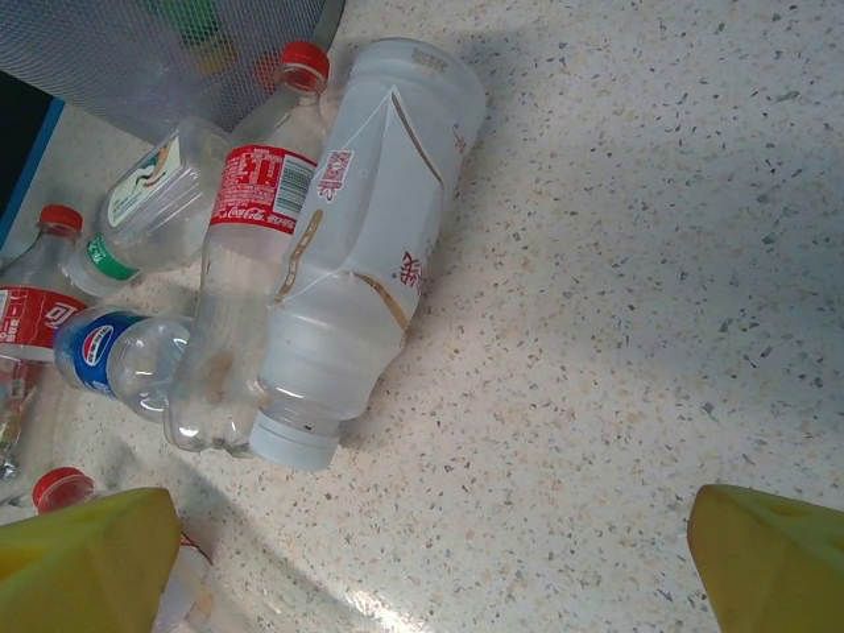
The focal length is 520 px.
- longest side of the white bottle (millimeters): 195
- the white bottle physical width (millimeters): 61
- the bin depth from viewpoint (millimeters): 293
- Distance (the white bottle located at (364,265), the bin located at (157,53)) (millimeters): 197
